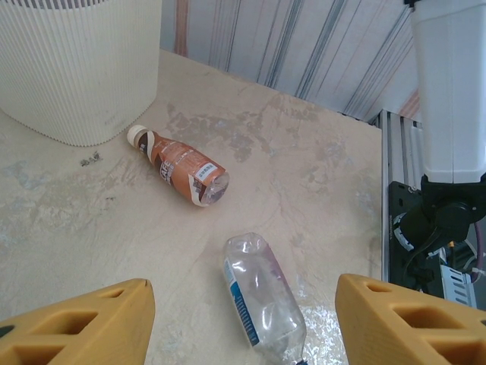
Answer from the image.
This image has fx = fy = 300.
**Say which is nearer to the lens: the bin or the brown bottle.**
the bin

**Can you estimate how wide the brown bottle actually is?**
5.5 cm

